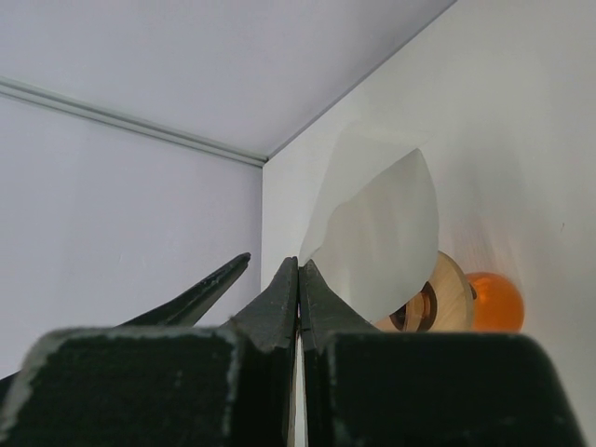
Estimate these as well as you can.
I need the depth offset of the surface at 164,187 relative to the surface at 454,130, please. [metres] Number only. 0.386
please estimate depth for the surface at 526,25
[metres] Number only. 0.450
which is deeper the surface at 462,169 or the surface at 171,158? surface at 171,158
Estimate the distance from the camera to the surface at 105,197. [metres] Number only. 0.821
